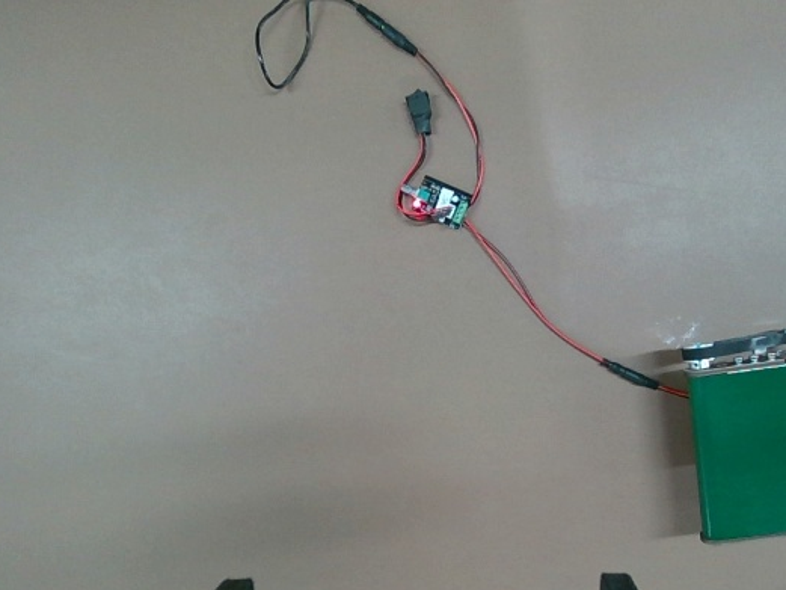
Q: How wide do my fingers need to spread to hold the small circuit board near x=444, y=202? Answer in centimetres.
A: Roughly 3.3 cm
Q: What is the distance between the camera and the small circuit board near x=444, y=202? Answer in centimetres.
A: Roughly 54.5 cm
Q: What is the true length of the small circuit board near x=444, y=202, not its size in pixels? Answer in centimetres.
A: Roughly 4.9 cm
